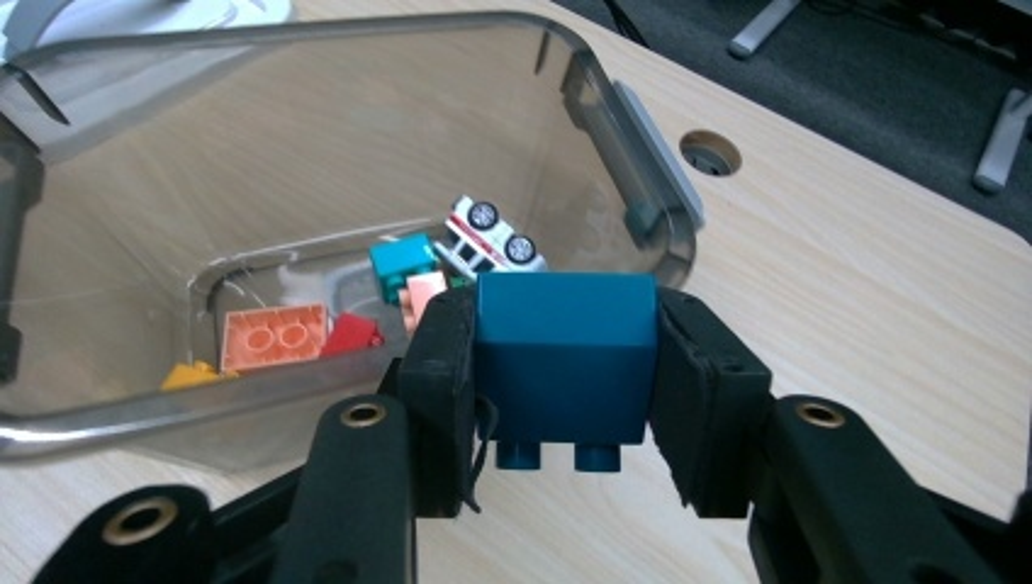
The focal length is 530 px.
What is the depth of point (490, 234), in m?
0.284
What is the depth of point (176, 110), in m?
0.233
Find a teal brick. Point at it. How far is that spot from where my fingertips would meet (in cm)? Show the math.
Where the fingertips would meet: at (557, 322), depth ≈ 11.2 cm
Teal brick: at (402, 261), depth ≈ 28.0 cm
Forward = object depth - fingertip depth = 28.0 - 11.2 = 16.8 cm
Right of the fingertips ≈ -6.8 cm
Down from the fingertips ≈ -2.2 cm
Distance = √(forward² + right² + down²) = √(16.8² + (-6.8)² + (-2.2)²) = 18.3 cm
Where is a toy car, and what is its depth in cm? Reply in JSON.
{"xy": [490, 234], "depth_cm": 28.4}
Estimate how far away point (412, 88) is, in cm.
26.2
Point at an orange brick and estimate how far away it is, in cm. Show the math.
Pixel: (273, 337)
Edges: (222, 342), (326, 332)
Size in the image = √((326 - 222)² + (342 - 332)²) = 104 px
True size ≈ 4.9 cm
Depth = focal length · true size / size in the image = 530 · 4.9 / 104 = 25.0 cm
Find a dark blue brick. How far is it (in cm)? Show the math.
Pixel: (563, 354)
Edges: (565, 273), (565, 441)
Size in the image = 441 - 273 = 168 px
True size ≈ 3.1 cm
Depth = focal length · true size / size in the image = 530 · 3.1 / 168 = 9.8 cm
